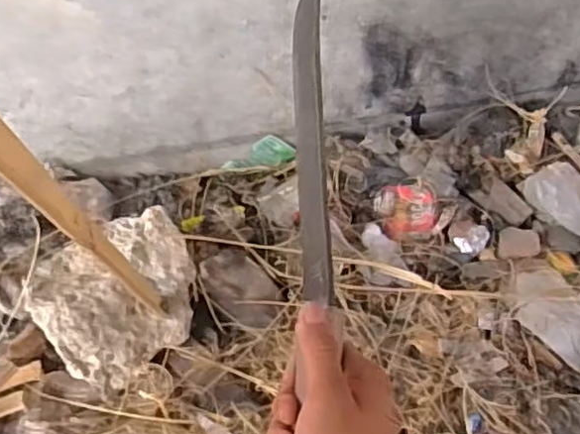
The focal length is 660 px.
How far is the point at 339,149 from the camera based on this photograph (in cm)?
105.1

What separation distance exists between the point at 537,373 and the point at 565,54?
49.2cm

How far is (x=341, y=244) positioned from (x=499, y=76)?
0.370 meters

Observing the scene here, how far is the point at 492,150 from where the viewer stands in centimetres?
106.9

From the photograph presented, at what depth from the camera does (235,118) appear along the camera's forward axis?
3.356 feet

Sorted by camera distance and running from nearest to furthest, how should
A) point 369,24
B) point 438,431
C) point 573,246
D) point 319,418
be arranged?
point 319,418 → point 438,431 → point 369,24 → point 573,246

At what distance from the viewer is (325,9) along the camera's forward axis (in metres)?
0.883

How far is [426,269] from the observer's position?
0.980m

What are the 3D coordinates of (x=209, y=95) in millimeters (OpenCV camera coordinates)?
(-118, -177, 970)

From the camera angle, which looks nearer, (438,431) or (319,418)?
(319,418)

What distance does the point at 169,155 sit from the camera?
41.16 inches

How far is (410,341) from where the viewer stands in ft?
3.022

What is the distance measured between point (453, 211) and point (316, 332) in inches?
26.95

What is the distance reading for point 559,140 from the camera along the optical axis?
1071 millimetres

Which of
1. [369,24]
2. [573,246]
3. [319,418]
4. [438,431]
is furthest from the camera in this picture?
[573,246]

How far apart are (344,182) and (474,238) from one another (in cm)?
21.8

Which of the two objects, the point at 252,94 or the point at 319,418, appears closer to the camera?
the point at 319,418

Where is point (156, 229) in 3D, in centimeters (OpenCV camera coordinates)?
(-18.2, 1.7, 89.2)

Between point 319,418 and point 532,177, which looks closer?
point 319,418

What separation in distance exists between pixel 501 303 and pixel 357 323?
214 mm

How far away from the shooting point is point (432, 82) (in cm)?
102.9

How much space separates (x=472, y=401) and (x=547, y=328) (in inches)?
6.60

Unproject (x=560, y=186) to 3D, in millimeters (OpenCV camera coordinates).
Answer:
(408, -45, 994)
